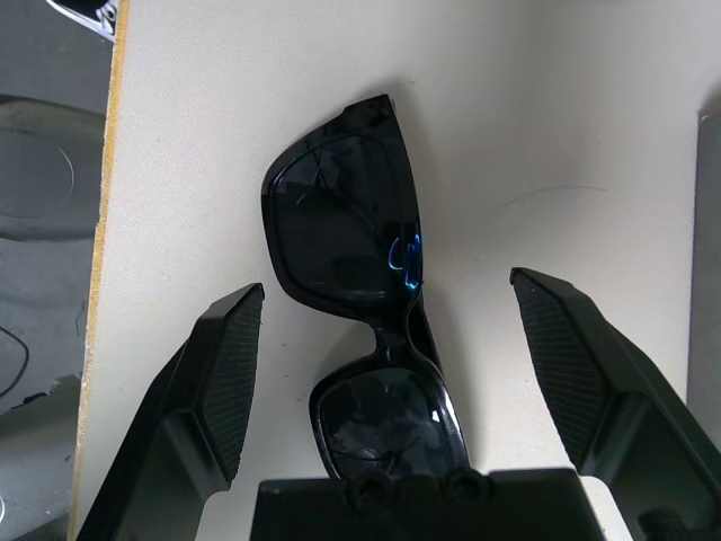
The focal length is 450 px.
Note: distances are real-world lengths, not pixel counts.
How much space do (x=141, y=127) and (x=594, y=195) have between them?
0.553ft

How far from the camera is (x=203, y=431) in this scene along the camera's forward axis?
0.264 feet

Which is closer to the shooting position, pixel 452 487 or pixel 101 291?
pixel 452 487

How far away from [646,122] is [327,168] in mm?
117

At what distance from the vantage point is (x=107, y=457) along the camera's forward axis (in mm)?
178

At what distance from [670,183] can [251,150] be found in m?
0.15

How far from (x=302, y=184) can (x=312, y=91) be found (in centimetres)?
3.5

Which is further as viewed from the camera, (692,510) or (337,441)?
(337,441)

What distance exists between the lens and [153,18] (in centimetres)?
15.7

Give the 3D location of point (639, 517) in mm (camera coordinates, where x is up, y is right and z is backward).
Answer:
(-42, 49, -75)

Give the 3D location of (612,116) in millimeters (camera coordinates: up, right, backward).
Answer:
(56, 93, -158)

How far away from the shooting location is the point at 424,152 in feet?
0.53

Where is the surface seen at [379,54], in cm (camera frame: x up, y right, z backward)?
(7.7, 0.9, -15.7)

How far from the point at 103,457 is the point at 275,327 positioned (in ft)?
0.30

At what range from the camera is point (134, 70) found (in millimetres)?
159

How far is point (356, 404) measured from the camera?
0.16 metres

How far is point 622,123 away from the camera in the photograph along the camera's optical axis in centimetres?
15.9

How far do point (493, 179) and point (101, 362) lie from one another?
0.544 ft

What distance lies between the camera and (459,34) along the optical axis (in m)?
0.16

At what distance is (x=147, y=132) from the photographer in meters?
0.16

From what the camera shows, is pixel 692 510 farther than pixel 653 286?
No
